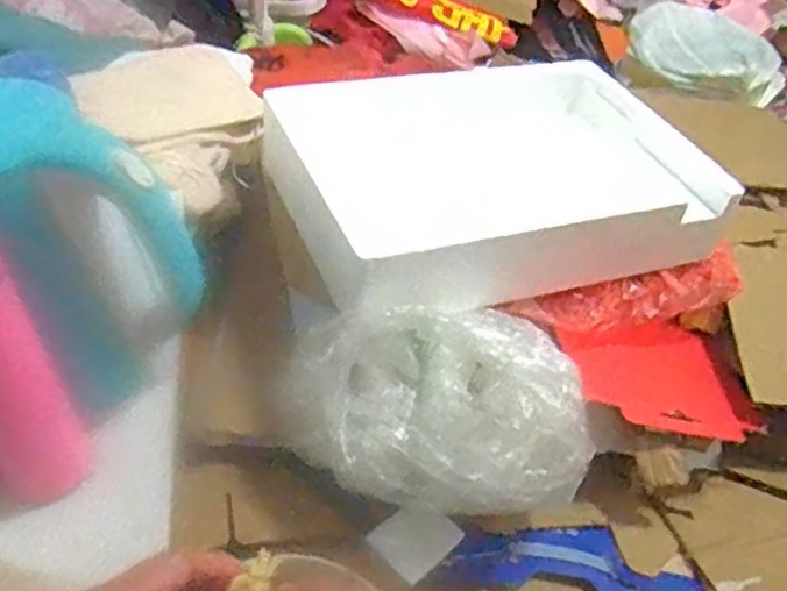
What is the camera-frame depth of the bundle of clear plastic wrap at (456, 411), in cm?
74.8
